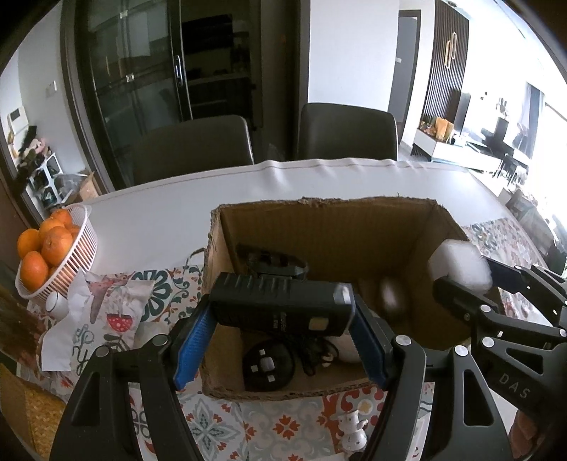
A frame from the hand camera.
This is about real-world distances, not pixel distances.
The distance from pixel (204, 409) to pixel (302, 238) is 223 millimetres.
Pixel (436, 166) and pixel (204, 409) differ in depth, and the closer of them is pixel (204, 409).
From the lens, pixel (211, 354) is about 109 millimetres away.
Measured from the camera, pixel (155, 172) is 518 millimetres away.
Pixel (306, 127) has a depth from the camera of 660 millimetres.
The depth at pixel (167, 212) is 408 millimetres.
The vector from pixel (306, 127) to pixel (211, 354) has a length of 721 millimetres.
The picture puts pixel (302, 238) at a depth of 209 millimetres.
